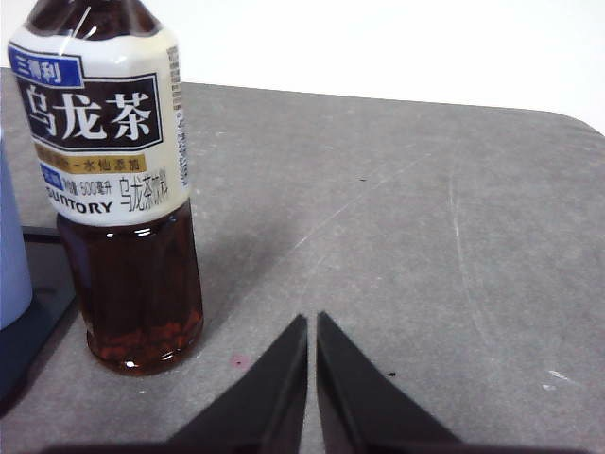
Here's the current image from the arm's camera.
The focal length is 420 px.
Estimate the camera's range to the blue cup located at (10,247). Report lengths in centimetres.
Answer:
23.6 centimetres from the camera.
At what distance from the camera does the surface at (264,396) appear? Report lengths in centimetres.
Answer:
The camera is 7.9 centimetres from the surface at (264,396).
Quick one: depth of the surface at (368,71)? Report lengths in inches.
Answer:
26.6 inches or so.
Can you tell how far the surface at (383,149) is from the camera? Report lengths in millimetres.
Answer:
Maybe 527 millimetres.
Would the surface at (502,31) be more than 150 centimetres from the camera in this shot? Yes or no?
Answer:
No
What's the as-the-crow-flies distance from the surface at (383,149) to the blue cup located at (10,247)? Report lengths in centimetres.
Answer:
About 40.1 centimetres, straight-line.
